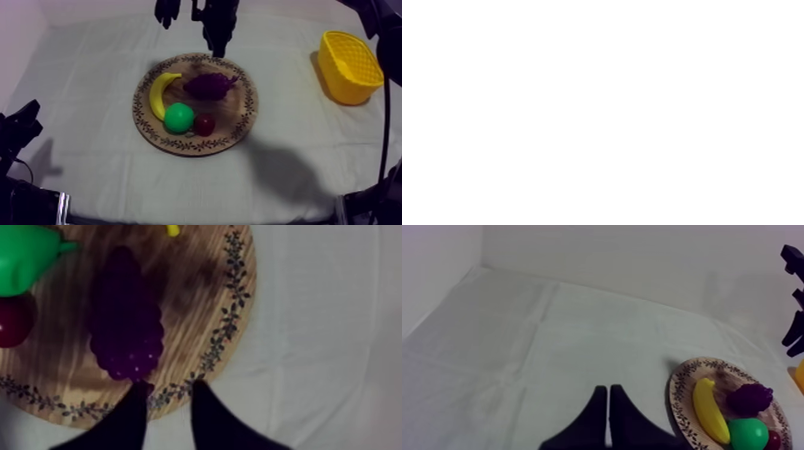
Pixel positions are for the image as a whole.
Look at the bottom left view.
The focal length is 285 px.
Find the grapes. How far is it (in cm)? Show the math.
Pixel: (126, 325)
Endpoints: (126, 248), (126, 378)
Span in pixels = 378 - 248 = 130 px
Actual span ~ 10.9 cm
Depth = focal length * actual span / span in pixels = 285 * 10.9 / 130 = 23.9 cm
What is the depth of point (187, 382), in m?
0.29
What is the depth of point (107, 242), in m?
0.24
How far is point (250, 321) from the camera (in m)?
0.30
